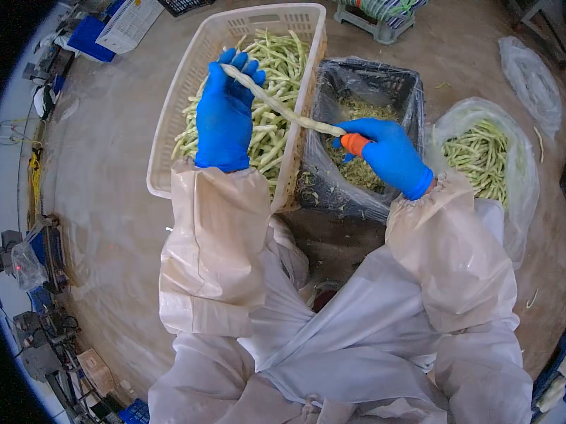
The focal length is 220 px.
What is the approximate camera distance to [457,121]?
0.491 meters

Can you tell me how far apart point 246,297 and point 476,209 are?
0.377 meters

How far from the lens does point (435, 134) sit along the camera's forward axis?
1.755 ft

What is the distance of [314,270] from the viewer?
0.719m

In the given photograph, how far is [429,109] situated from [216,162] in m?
0.774

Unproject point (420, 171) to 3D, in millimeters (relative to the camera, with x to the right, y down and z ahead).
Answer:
(161, -50, 216)

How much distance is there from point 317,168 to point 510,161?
2.102 feet

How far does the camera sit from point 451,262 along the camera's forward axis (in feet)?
0.672

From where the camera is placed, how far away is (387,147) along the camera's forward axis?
0.226 m

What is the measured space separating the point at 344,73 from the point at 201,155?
48.7cm

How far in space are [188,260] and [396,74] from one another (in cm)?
63.0

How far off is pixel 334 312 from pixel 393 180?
25.8 cm

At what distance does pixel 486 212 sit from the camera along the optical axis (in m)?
0.236

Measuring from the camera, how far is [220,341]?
0.748 ft

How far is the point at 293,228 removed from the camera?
2.355ft

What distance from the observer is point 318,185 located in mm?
492

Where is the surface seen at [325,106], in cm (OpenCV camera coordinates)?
(10.1, -27.1, 50.1)

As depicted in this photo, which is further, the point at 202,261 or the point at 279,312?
the point at 279,312

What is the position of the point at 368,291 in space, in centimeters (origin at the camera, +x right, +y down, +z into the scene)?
(15.2, 14.6, 35.3)
